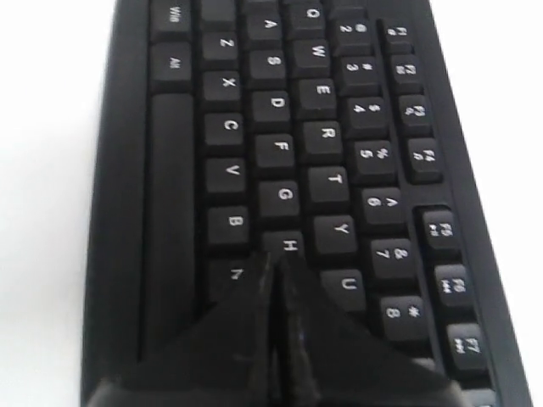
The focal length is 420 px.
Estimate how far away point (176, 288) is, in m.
0.14
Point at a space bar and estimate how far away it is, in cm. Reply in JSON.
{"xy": [168, 290], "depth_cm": 13.9}
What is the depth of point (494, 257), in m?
0.15
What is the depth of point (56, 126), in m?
0.17
